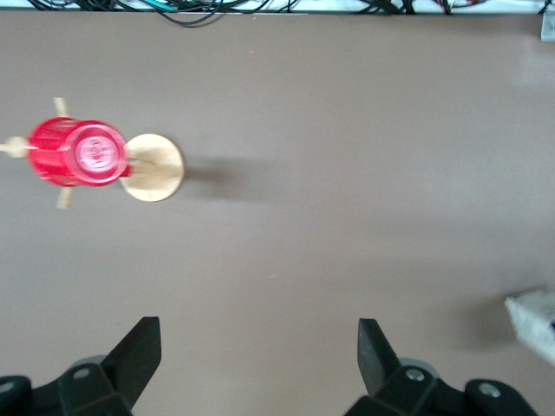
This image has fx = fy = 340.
1. Taking depth into account, what's the distance between the milk @ x=533, y=315 and the red cup @ x=75, y=152 in centimeters? Answer in JSON.
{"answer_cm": 64.7}
2. Estimate how far the little wooden stand @ x=154, y=167 lies from the spot at pixel x=460, y=159 in the physical scene. (Unit: centimeters) Answer in JSON.
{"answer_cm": 53.8}
3. Can you estimate how far the spot at pixel x=345, y=384 is from the spot at pixel x=441, y=36 in centimeters? Answer in JSON.
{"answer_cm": 63.2}
4. Seen from the camera, which is farther off, the red cup @ x=75, y=152 or the little wooden stand @ x=154, y=167? Answer in JSON.
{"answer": "little wooden stand"}
5. Find the real distance, not the image one, between the spot at pixel x=245, y=92 and the spot at pixel x=265, y=179. (Unit: centimeters) Answer in JSON.
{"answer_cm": 16.0}
